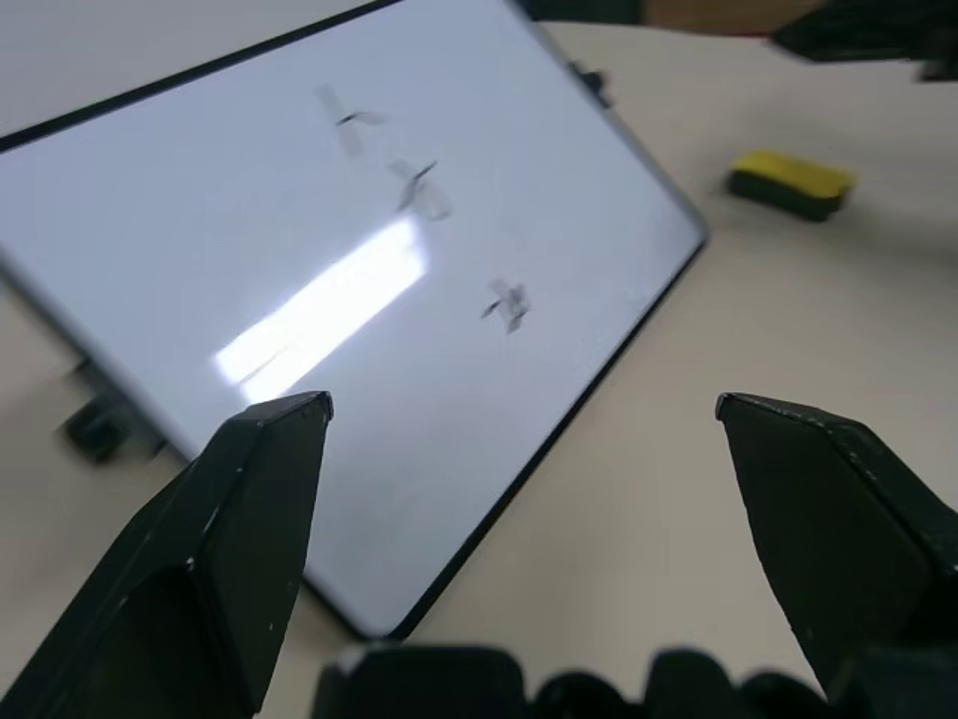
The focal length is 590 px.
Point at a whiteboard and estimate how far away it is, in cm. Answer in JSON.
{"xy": [271, 271], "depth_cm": 20.0}
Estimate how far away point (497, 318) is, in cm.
24.1
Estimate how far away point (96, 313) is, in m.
0.168
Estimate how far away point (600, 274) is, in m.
0.281
